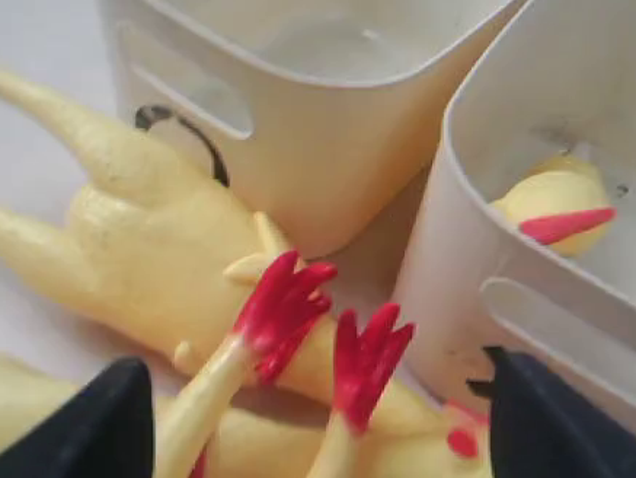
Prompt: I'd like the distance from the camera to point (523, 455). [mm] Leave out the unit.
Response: 104

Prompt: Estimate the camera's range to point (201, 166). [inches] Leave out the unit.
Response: 13.7

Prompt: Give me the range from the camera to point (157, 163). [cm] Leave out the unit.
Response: 31.9

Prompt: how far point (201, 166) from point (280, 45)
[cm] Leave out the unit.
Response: 19.4

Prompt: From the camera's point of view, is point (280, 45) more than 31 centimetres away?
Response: Yep

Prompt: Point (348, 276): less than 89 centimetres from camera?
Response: Yep

